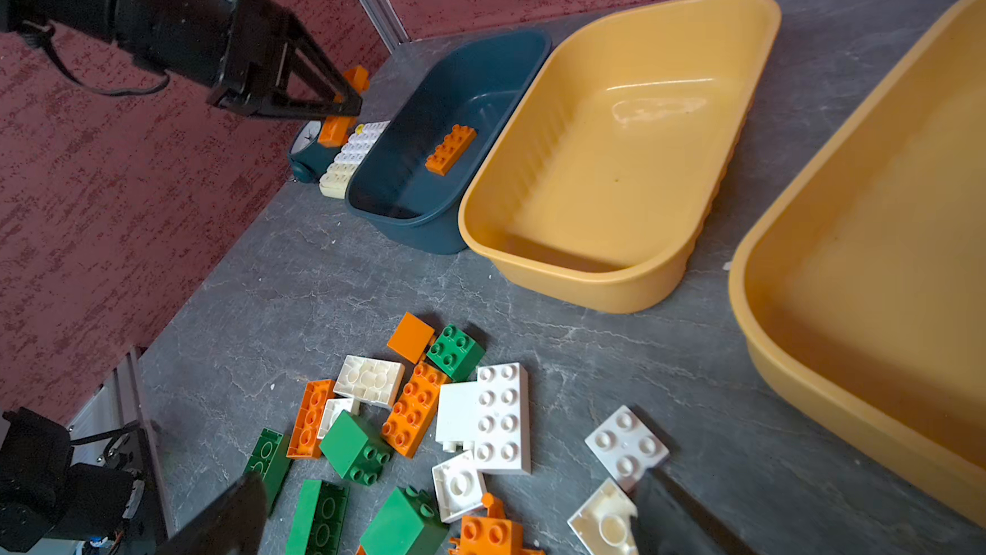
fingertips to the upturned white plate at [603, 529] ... right 3in; down 4in; forward 2in
